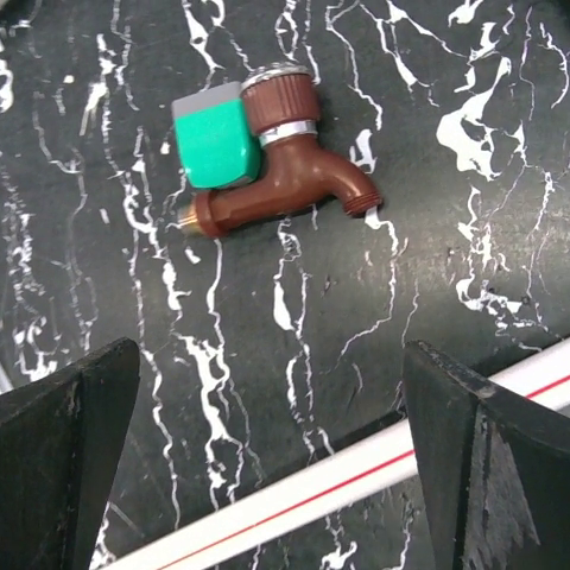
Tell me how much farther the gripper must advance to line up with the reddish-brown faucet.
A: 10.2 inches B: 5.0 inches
B
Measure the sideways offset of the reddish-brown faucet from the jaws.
right 0.7 inches
